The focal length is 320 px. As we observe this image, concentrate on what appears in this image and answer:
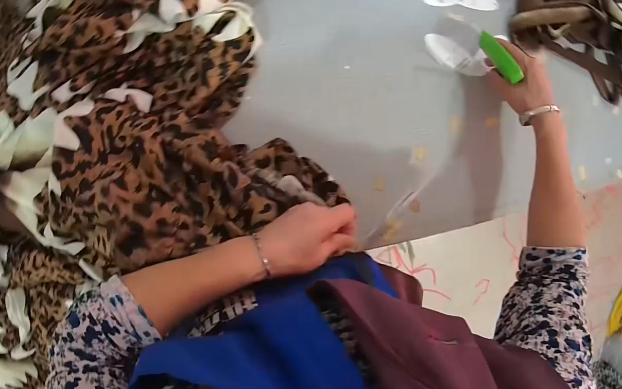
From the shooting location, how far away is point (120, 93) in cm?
37.6

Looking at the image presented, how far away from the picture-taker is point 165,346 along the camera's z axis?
22.3cm

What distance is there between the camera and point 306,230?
0.31 meters

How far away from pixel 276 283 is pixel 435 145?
289mm

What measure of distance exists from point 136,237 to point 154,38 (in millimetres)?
280

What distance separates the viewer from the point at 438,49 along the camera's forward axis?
40.7 cm

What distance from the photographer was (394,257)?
125.4cm

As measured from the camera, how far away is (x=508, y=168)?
0.43m

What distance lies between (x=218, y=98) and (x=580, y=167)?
0.63 metres

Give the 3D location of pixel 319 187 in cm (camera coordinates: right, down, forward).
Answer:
(1.2, -1.0, 43.3)

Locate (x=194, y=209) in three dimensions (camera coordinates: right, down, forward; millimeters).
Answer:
(-144, 19, 374)

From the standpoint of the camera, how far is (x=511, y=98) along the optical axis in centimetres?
33.7

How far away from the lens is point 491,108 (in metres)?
0.41

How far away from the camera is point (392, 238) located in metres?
0.46

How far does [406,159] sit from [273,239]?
0.23 m

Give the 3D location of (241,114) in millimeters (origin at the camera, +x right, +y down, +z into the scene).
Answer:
(-101, -114, 441)
